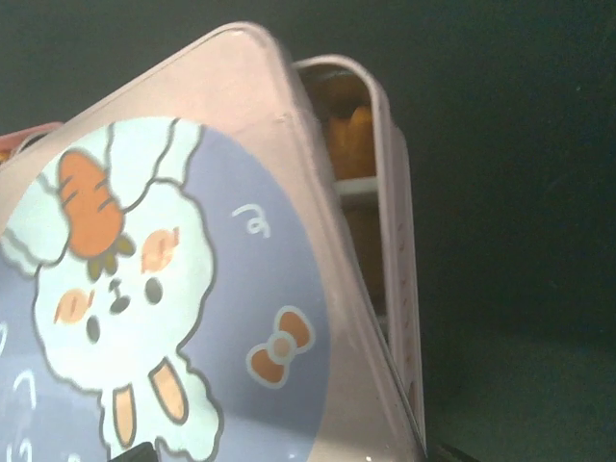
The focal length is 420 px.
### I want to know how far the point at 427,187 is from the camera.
around 17.9 cm

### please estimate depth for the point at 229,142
around 12.6 cm

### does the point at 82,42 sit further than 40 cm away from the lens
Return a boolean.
false

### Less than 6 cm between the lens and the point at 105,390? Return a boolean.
false

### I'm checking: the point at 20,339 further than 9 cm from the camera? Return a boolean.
true

